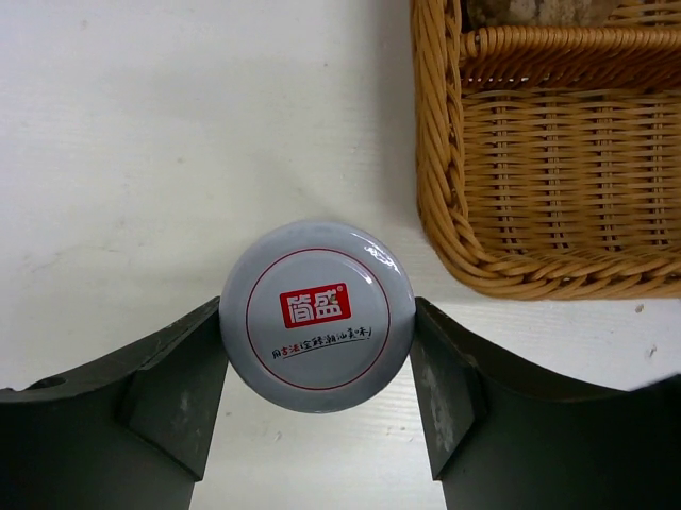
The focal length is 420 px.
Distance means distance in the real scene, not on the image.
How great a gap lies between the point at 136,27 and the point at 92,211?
0.335 feet

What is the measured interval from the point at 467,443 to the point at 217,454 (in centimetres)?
19.9

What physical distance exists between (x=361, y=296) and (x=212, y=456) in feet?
0.562

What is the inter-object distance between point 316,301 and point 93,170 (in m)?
0.172

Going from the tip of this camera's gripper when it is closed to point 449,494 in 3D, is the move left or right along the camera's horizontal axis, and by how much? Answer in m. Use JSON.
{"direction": "right", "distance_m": 0.032}

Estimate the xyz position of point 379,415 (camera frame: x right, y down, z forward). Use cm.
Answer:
(2.7, 9.0, 23.9)

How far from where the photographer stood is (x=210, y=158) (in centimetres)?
22.5

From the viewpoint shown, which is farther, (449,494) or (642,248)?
(642,248)

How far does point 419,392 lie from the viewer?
0.423ft

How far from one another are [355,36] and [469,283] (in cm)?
14.6

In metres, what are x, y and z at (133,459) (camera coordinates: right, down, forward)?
(-0.038, 0.038, 0.078)

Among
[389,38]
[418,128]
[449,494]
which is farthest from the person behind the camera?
[389,38]

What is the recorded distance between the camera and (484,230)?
0.727 feet

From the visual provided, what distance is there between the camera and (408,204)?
0.229 metres

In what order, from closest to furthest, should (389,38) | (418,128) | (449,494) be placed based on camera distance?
(449,494)
(418,128)
(389,38)

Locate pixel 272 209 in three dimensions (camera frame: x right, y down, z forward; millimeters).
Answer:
(-33, -28, 228)

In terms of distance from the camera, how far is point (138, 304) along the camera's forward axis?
0.758ft

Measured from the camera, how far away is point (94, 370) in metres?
0.084

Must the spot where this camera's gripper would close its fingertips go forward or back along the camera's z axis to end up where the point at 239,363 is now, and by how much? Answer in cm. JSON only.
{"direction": "back", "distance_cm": 2.0}

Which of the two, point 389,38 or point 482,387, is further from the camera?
point 389,38

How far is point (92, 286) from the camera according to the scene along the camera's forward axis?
0.754ft

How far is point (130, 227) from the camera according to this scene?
228 millimetres

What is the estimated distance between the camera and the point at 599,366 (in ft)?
0.785

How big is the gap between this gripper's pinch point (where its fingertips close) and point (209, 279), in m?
0.103

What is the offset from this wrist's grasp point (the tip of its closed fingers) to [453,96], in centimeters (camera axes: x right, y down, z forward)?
(5.3, -8.3, 1.6)

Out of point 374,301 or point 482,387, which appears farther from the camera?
point 374,301

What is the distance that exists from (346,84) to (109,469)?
8.15 inches
